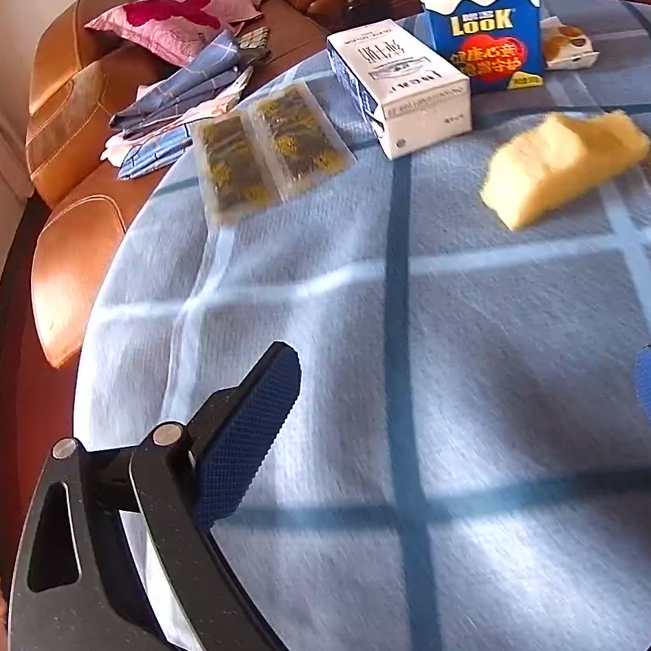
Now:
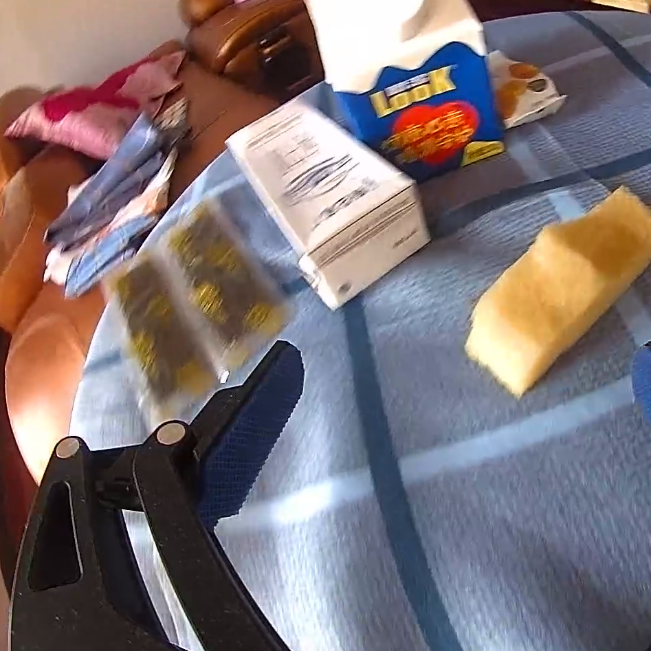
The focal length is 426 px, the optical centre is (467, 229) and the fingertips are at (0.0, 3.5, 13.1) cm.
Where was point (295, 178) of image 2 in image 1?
[380, 65]
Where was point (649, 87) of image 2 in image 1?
out of view
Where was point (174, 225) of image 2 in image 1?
[264, 97]
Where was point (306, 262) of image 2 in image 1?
[374, 124]
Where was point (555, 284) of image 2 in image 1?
[551, 147]
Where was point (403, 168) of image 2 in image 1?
[463, 72]
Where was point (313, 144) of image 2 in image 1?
[398, 48]
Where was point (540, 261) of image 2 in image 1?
[545, 131]
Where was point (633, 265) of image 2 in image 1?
[615, 155]
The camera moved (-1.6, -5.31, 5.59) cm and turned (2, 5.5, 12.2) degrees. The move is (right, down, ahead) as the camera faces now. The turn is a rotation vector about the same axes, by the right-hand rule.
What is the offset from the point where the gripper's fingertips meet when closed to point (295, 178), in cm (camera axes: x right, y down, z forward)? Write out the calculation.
Same point in image 1: (380, 65)
Lens distortion: too large to triangulate
Depth by eye ≈ 18.5 cm
Right of the camera ≈ -8.0 cm
Down from the camera ≈ -2.4 cm
Offset = (right, down, depth) - fingertips = (-8.0, -2.4, 18.5) - (0.0, 3.5, 13.1) = (-8.0, -5.9, 5.4) cm
Between the fingers? no
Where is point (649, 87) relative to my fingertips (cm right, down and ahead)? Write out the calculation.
Same point in image 1: out of view, so can't triangulate
Depth by eye ≈ 23.8 cm
Right of the camera ≈ 11.4 cm
Down from the camera ≈ -8.8 cm
Offset = (right, down, depth) - fingertips = (11.4, -8.8, 23.8) - (0.0, 3.5, 13.1) = (11.4, -12.3, 10.7) cm
Between the fingers? no
